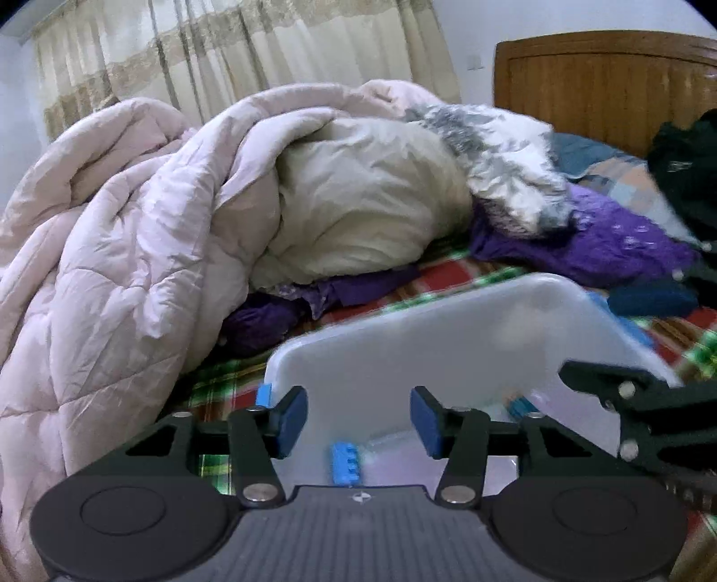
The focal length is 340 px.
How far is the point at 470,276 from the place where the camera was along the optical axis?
536 mm

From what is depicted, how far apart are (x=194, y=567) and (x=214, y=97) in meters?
1.953

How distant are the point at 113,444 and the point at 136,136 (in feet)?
1.688

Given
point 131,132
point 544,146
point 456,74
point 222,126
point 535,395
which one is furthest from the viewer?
point 456,74

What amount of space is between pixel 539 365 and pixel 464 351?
91 millimetres

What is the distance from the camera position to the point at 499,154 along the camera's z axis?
489 mm

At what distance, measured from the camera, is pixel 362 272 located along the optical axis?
0.520 m

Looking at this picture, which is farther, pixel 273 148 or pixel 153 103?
pixel 153 103

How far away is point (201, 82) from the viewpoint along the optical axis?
4.270 feet

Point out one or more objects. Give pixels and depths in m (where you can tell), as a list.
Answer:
- blue building block (346, 461): 0.292 m
- wooden headboard (605, 85)
- grey-and-white patterned cloth (502, 166): 0.478 m
- cream duvet (359, 215): 0.468 m
- plaid bedspread (224, 381): 0.466 m
- translucent white container (448, 340): 0.283 m

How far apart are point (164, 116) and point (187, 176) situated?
0.276 meters

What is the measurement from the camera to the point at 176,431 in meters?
0.078

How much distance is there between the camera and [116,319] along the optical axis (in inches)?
11.94

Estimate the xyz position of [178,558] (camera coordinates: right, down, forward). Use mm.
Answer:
(-30, 40, 38)

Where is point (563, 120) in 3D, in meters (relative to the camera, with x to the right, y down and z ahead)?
(0.811, -0.780, 0.958)

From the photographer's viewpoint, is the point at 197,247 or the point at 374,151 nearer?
the point at 197,247

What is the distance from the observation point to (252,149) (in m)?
0.390

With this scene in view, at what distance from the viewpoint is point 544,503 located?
2.03 inches
